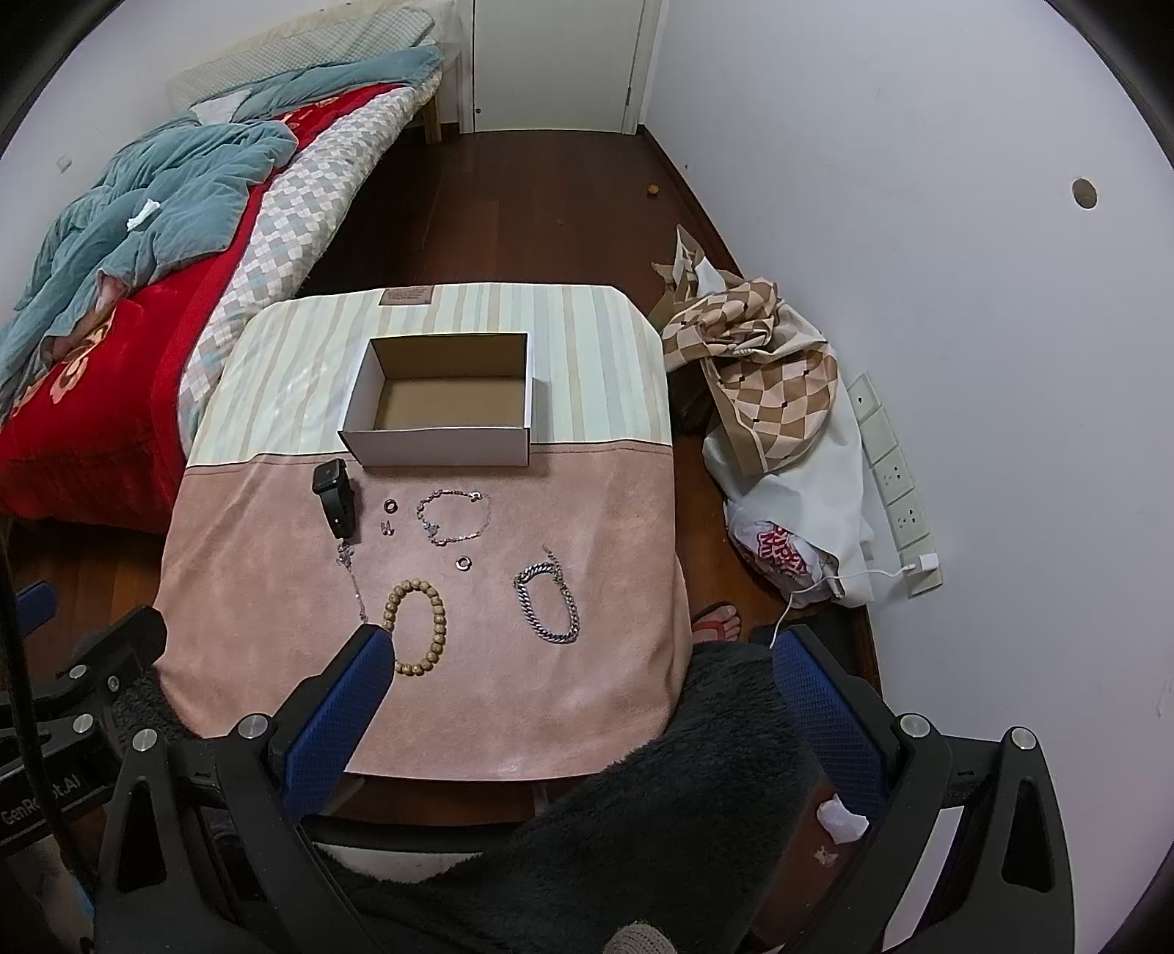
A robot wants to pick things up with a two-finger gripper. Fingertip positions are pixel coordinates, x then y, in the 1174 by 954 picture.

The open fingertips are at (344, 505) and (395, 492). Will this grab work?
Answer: No

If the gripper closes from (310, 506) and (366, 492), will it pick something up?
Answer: Yes

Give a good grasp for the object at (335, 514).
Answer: [[314, 509], [362, 495]]

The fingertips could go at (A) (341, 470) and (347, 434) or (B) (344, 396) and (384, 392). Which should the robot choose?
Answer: B

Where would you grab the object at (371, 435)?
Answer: [[443, 469], [445, 423]]

